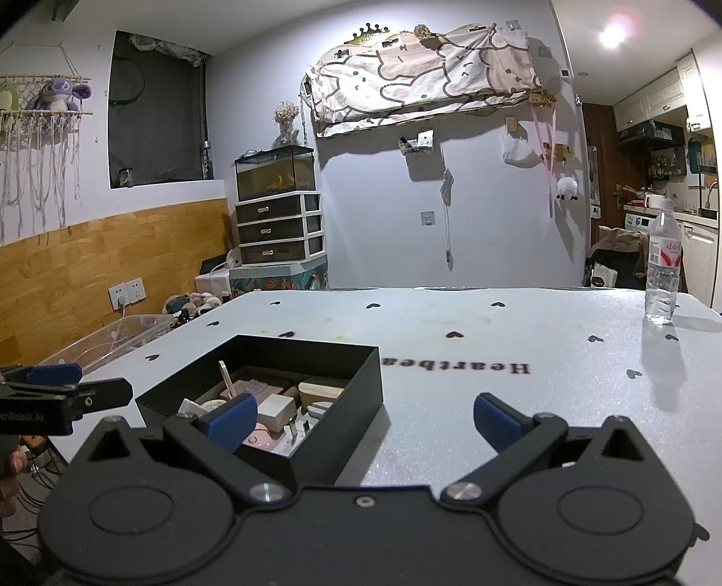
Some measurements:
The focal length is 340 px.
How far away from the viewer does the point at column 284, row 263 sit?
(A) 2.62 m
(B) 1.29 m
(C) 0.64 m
B

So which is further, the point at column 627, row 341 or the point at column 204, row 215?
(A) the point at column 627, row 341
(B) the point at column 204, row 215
B

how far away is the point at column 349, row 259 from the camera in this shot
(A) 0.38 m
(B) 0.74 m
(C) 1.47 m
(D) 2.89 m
C

